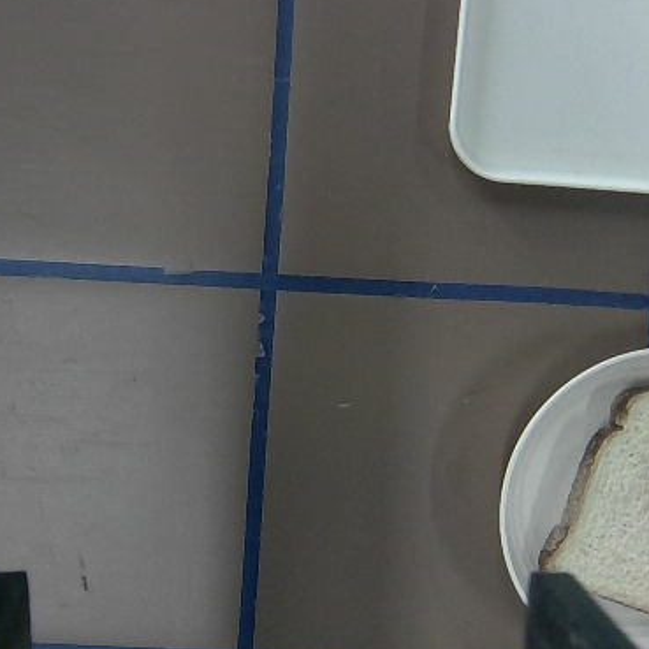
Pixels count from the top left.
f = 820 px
[request] Moving forward 80cm along where it's aimed, does the hand stay short of the bread located at <609, 542>?
[reply] No
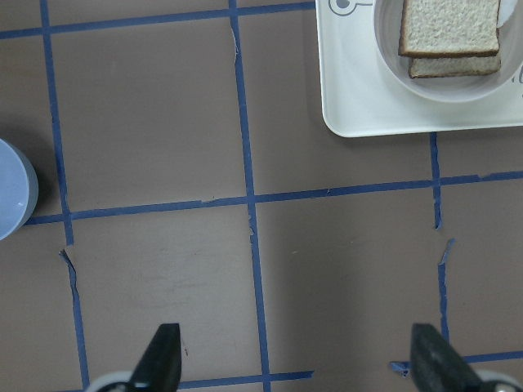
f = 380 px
[request] Moving forward 59cm along where it's aimed, does the hand stay short of the bread located at <438, 28>?
[reply] No
